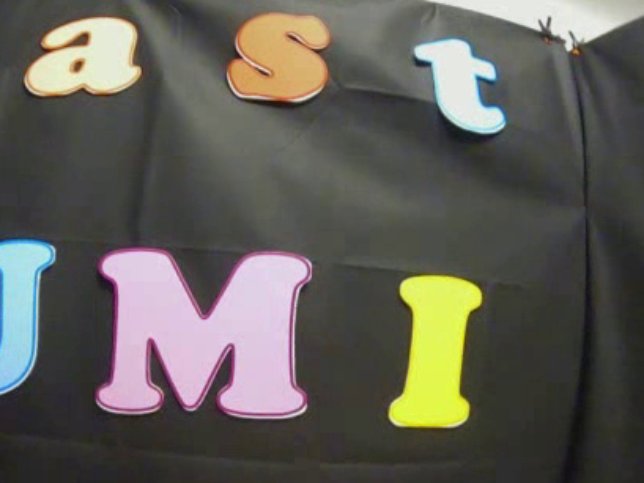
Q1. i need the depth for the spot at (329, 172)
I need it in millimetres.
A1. Its depth is about 945 millimetres.

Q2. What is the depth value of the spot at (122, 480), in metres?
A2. I'd say 0.694 metres.

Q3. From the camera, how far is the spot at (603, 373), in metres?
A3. Somewhere near 0.896 metres.

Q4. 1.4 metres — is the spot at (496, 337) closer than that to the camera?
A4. Yes.

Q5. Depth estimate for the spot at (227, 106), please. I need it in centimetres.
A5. That's 91.9 centimetres.

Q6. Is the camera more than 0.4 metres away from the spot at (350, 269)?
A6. Yes.

